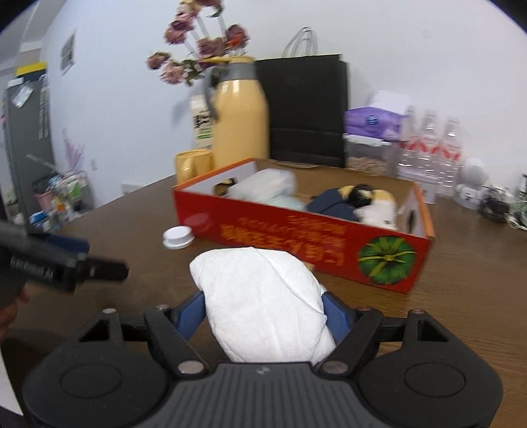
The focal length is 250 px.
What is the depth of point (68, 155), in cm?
152.7
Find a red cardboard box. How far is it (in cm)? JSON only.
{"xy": [387, 259], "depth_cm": 22.1}
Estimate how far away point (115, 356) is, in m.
0.05
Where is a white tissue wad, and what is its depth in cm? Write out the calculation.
Position in the image: (264, 305)
Edges: (207, 317), (321, 297)
Size in the image = √((321 - 207)² + (317 - 297)²) = 116 px
True size ≈ 6.1 cm
Distance = focal length × true size / size in the image = 250 × 6.1 / 116 = 13.1 cm
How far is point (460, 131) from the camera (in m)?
0.43
